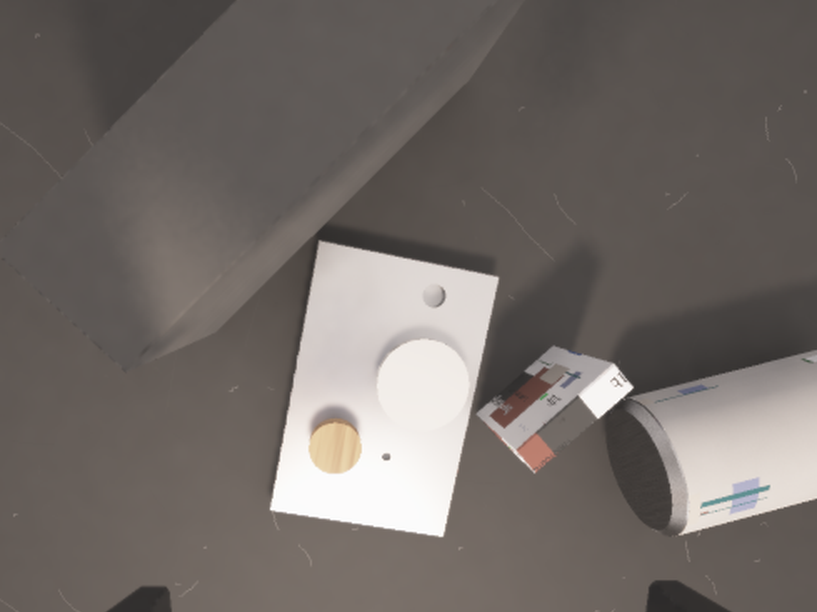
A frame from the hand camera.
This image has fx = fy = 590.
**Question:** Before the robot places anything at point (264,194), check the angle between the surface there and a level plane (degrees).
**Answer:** roughly 0 degrees

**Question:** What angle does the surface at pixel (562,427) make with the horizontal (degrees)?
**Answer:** roughly 0 degrees

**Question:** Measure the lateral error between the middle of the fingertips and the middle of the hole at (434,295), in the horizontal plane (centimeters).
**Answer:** roughly 7 cm

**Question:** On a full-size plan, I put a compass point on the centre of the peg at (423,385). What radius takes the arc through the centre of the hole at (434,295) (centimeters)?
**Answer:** roughly 4 cm

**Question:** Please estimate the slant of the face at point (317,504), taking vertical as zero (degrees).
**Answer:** roughly 90 degrees

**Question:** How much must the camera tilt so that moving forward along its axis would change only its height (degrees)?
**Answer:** roughly 8 degrees

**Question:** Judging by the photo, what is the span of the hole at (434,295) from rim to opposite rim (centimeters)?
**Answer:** roughly 1 cm

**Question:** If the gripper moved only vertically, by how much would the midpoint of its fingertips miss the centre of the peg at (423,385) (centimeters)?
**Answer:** roughly 4 cm

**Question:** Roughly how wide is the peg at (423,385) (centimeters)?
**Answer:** roughly 4 cm

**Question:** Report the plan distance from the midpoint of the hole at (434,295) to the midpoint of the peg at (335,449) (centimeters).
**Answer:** roughly 9 cm

